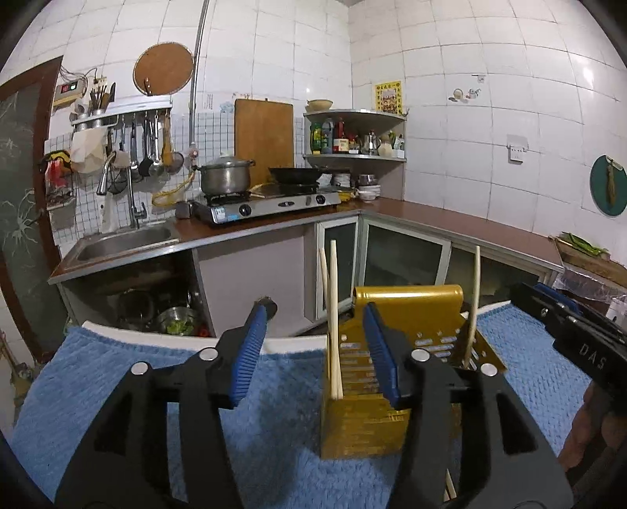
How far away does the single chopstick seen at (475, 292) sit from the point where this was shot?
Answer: 19.3 cm
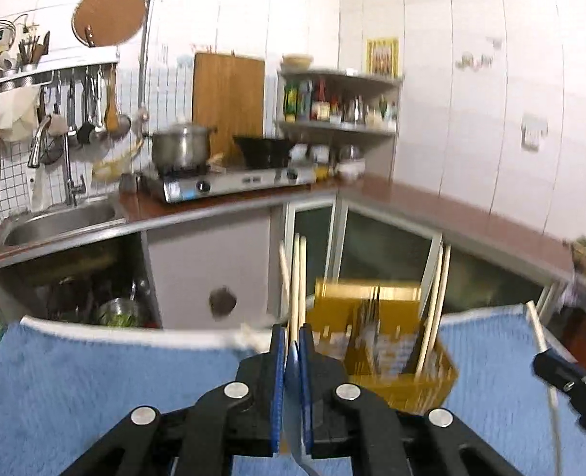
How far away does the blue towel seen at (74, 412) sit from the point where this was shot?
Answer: 24.2 cm
